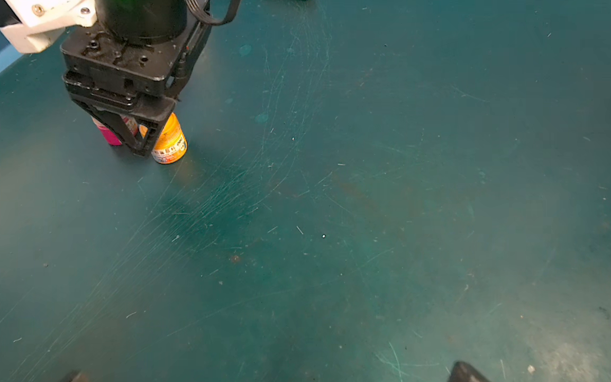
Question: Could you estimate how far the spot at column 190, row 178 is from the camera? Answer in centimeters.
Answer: 29.2 cm

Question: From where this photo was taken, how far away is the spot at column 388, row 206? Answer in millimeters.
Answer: 270 mm

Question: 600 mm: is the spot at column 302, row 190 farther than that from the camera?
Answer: no

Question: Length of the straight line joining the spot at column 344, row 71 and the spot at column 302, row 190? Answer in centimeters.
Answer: 14.3 cm

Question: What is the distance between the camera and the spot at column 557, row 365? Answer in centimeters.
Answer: 21.2 cm

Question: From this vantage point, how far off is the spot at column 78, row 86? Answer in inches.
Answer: 7.7 in

